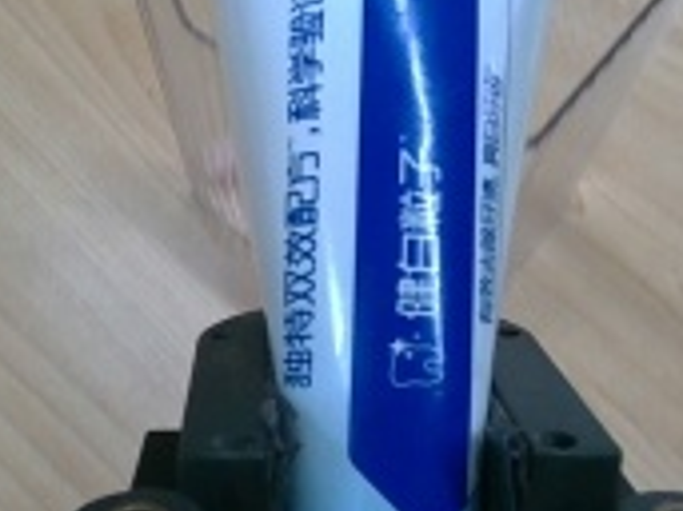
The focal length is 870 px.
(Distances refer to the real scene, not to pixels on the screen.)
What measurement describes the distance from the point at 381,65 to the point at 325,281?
0.065 feet

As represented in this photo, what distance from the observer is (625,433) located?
0.248 meters

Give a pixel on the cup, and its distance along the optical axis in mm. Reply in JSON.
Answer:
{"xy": [185, 73], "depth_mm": 223}

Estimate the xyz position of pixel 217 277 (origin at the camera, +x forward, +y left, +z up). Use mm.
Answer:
(270, 39, -7)

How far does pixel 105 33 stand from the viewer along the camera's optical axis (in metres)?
0.321

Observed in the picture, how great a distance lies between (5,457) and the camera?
9.29 inches

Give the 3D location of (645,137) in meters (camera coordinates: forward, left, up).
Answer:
(0.304, -0.101, 0.039)

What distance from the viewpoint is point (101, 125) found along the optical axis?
0.299m

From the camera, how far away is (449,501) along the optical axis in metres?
0.079

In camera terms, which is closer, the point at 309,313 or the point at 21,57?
the point at 309,313

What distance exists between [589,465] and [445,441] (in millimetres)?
13

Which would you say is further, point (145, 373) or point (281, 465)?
point (145, 373)

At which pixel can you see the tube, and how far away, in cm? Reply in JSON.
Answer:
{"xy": [377, 193], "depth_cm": 7.9}

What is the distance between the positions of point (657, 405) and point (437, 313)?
0.641 ft

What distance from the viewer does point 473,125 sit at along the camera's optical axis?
8.0cm

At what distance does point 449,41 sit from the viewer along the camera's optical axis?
0.263ft

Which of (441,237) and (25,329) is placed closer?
(441,237)

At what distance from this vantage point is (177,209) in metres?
0.282
